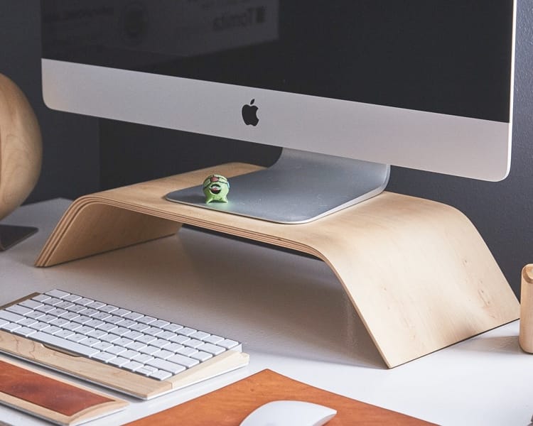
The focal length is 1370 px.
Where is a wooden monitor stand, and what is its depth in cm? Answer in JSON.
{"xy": [362, 248], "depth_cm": 159.5}
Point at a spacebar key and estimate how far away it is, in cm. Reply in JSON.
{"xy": [64, 343], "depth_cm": 156.5}
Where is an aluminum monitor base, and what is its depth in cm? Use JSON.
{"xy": [296, 189], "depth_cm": 175.7}
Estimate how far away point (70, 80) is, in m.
1.978
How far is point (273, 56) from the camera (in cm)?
173.1
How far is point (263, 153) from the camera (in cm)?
210.0
